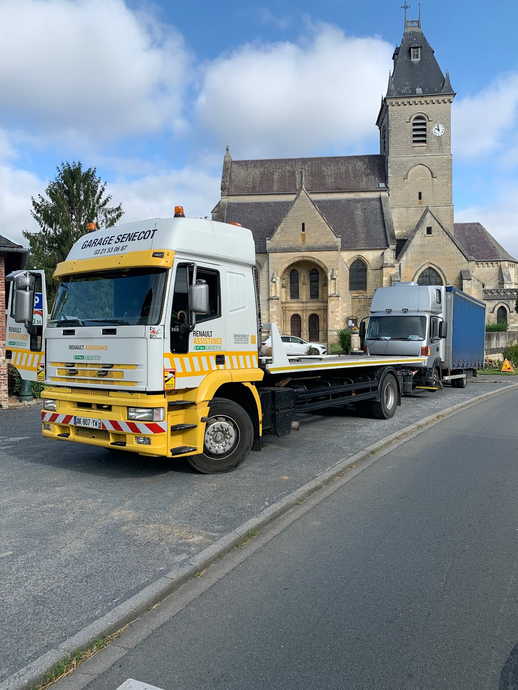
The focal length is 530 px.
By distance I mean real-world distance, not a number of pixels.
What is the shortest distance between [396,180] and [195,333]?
173 ft

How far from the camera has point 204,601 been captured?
350 centimetres

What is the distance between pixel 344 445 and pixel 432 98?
53.7m

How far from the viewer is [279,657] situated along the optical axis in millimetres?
2865

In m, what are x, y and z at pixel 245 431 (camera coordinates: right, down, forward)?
(-0.17, 1.10, 6.74)

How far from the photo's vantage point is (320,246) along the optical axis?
46375 millimetres

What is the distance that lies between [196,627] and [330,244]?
4491cm

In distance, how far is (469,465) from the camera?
7148 millimetres

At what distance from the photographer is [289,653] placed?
2.89m

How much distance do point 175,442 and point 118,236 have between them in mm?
2517

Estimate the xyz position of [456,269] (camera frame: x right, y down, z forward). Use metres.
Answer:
(17.69, -6.77, 47.56)

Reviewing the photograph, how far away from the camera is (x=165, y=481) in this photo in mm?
6324

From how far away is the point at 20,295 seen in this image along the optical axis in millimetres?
6340

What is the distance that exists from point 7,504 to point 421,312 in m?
11.7

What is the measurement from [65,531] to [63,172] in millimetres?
33195

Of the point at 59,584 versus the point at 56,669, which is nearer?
the point at 56,669

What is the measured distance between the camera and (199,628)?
3.17 metres

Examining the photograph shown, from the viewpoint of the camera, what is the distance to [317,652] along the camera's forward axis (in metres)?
2.90

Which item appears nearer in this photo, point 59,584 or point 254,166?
point 59,584

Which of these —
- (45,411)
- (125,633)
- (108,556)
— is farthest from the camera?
(45,411)

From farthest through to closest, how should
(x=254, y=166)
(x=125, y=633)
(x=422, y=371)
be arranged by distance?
(x=254, y=166) → (x=422, y=371) → (x=125, y=633)

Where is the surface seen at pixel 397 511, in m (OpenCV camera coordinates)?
(1.37, 1.65, 5.25)

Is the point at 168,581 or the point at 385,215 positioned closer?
the point at 168,581
